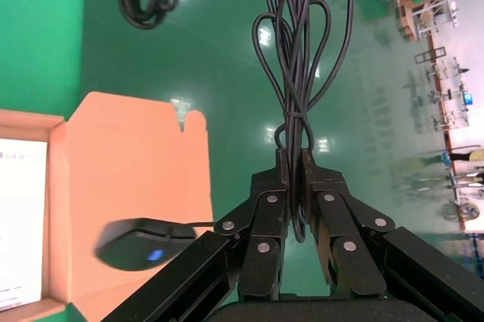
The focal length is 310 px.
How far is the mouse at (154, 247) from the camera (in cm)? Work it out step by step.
Actual size ≈ 7.2 cm
Edges: (154, 219), (154, 267)
Size in the image = 267 - 219 = 48 px
Distance = focal length × actual size / size in the image = 310 × 7.2 / 48 = 46.5 cm
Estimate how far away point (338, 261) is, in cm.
8.3
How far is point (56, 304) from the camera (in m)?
0.379
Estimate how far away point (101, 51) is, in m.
0.505
